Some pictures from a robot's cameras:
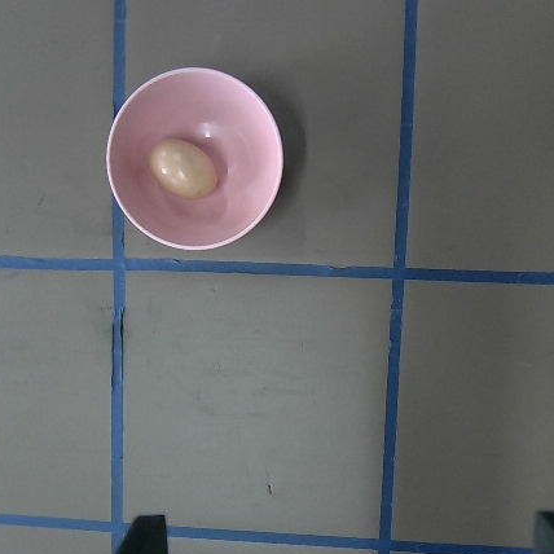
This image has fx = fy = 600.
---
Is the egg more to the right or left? left
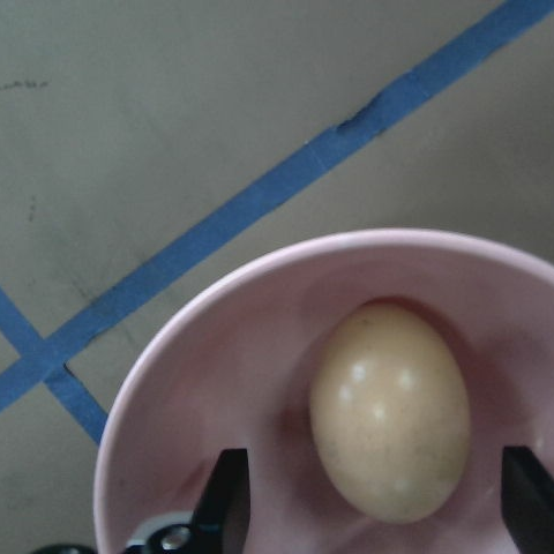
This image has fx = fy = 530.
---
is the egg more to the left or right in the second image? right
